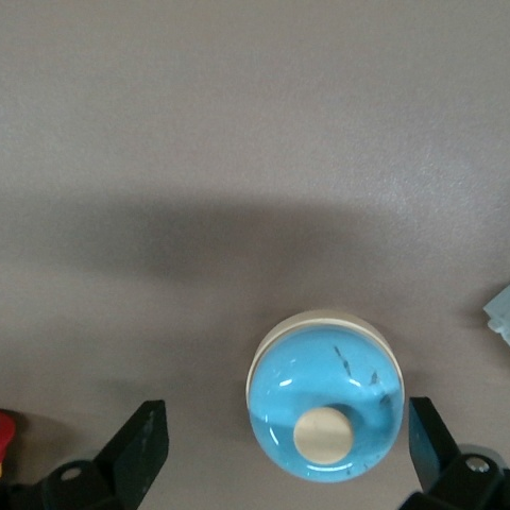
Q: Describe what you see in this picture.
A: A glossy blue dome with a cream rim and a round cream knob sits on a plain greyish-beige surface between two black gripper fingers, with a red object partly visible at the left edge and a pale blue one at the right.
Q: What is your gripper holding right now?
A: Nothing that can be seen.
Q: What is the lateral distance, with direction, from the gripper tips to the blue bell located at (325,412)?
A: Right: 14 millimeters.
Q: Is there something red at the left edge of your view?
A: Yes, partly in view.
